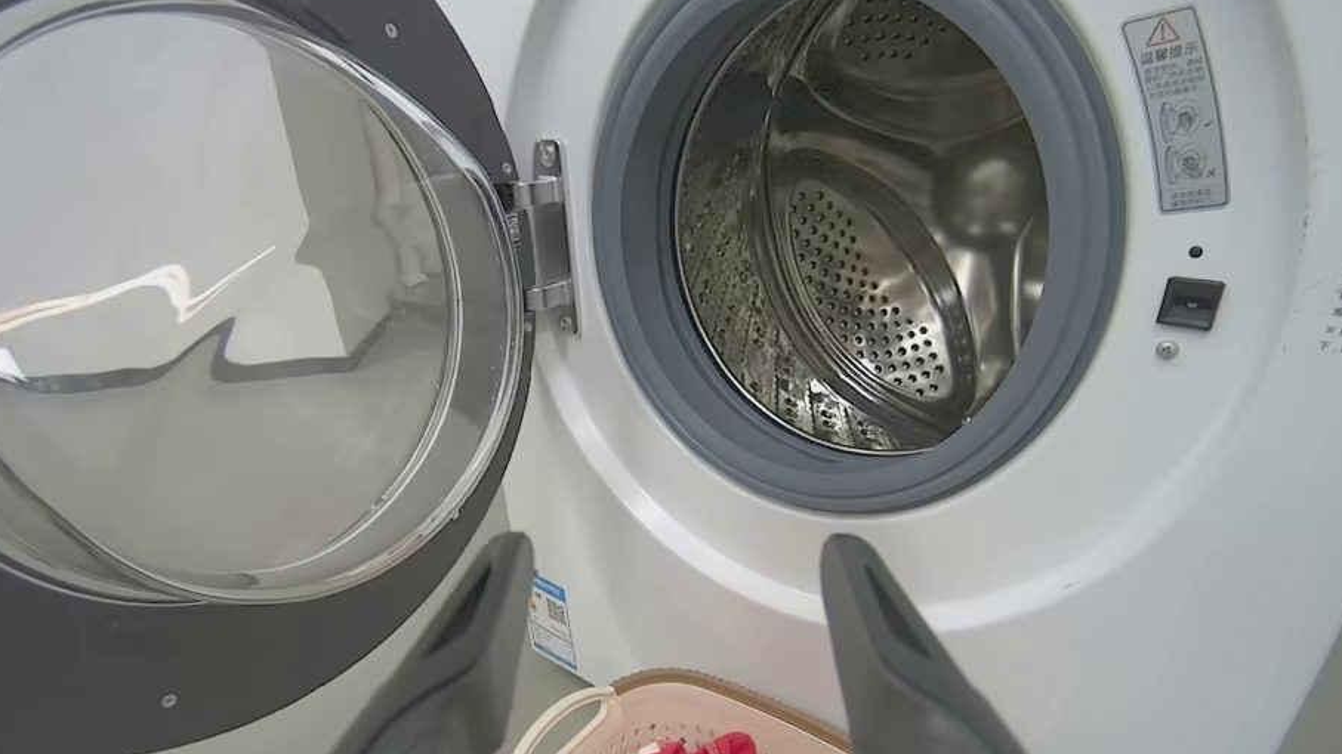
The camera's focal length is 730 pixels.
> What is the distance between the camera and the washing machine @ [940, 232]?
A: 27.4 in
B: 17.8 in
A: 27.4 in
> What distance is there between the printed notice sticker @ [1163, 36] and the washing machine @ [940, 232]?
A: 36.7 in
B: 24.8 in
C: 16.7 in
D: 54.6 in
C: 16.7 in
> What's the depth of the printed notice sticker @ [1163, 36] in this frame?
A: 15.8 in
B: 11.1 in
B: 11.1 in
